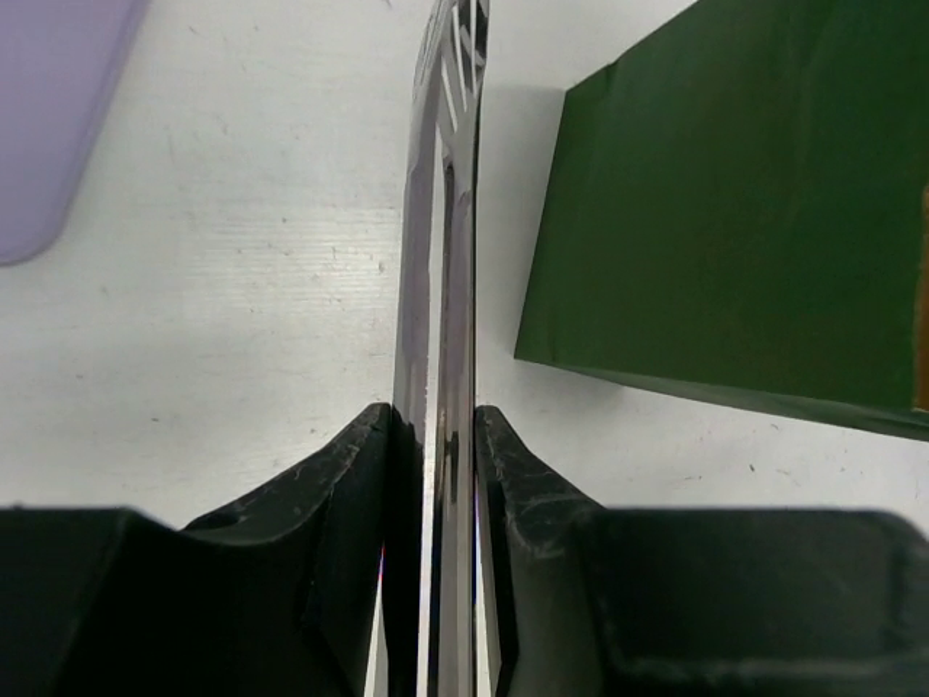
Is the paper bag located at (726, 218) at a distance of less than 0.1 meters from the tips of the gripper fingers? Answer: no
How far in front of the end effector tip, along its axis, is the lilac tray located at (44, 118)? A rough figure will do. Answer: 0.21 meters
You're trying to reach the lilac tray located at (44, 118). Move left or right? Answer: left
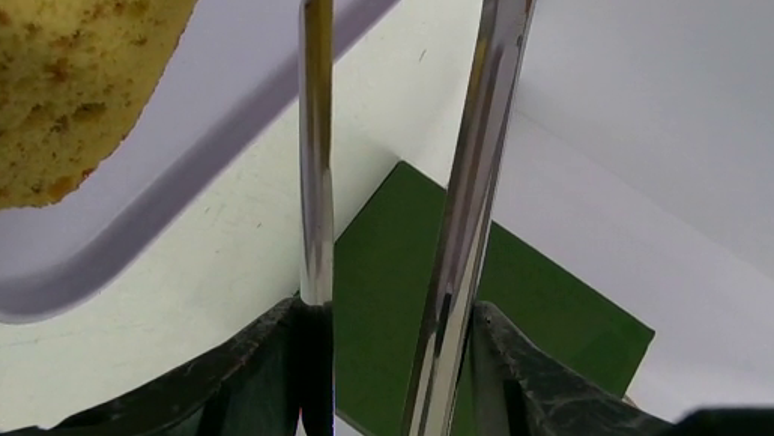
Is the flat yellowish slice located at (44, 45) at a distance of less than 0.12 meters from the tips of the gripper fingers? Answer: yes
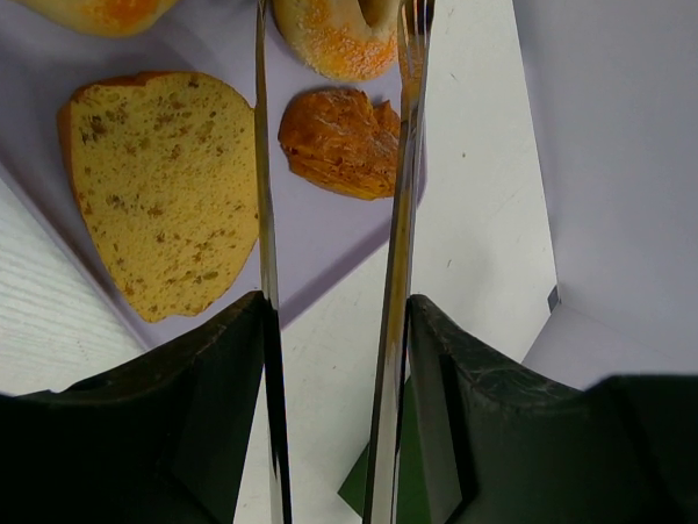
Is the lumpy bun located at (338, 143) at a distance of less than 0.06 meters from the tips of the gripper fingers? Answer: no
